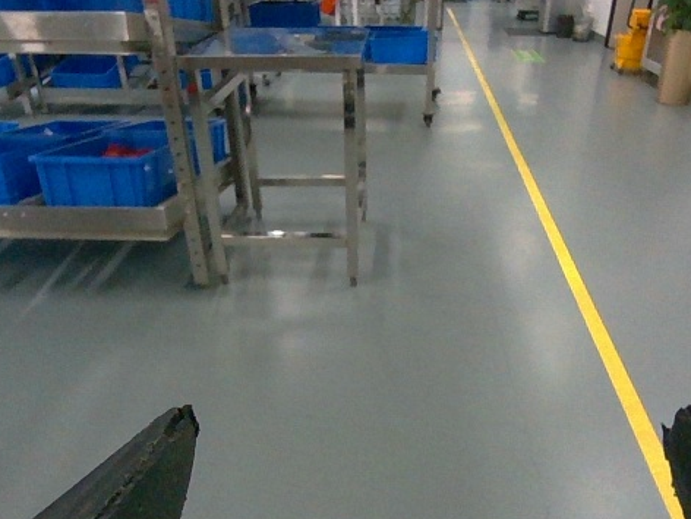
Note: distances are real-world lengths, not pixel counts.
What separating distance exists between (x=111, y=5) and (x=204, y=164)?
616 mm

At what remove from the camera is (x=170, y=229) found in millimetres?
1910

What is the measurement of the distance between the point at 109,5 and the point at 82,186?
632 mm

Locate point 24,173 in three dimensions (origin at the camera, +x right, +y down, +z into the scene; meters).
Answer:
(-1.051, -0.278, 1.990)

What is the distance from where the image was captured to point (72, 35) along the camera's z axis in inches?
63.47

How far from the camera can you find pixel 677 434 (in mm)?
95

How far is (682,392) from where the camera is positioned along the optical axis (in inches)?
62.01

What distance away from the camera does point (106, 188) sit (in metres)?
1.860

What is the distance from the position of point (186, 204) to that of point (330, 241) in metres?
0.488

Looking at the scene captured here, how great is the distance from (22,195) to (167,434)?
217.4 cm

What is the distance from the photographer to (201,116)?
186.3 centimetres

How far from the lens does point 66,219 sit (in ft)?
6.182

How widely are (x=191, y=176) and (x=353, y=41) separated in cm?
70.0

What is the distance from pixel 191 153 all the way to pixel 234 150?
60.9cm

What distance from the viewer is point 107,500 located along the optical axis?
0.074 meters

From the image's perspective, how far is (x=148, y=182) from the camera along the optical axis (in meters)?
1.877

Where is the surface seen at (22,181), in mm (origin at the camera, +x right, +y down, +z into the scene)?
(-1054, -253, 1985)

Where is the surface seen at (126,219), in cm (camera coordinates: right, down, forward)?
(-67.8, -12.2, 186.7)
